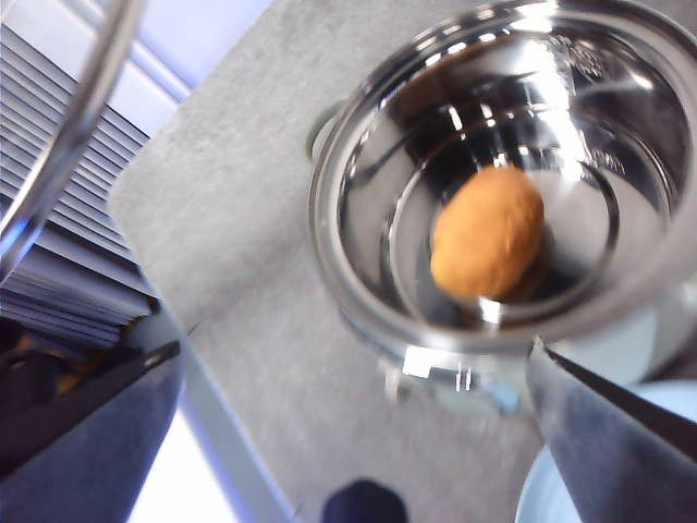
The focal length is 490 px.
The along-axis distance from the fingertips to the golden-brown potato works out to 16.7 centimetres.
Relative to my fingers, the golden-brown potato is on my right.
